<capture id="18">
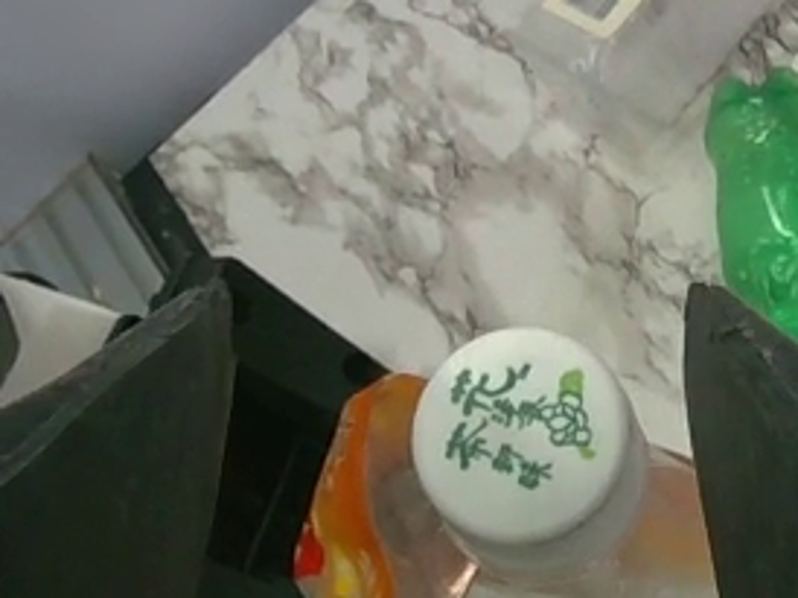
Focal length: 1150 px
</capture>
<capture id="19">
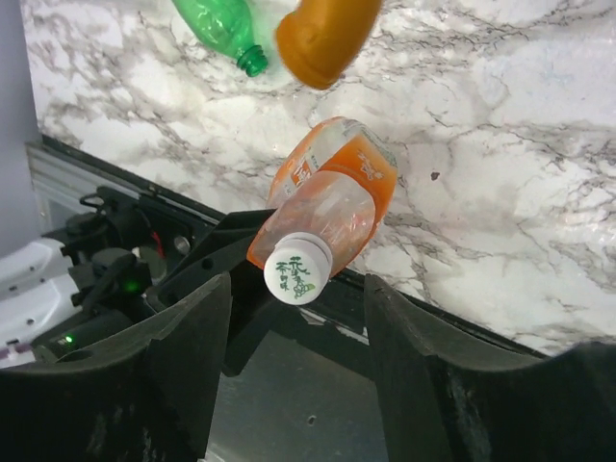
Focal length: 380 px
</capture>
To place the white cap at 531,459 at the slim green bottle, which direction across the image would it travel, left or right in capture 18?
right

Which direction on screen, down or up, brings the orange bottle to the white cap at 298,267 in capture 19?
down

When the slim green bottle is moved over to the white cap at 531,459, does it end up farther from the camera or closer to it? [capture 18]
closer

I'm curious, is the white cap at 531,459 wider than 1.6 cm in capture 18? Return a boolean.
true

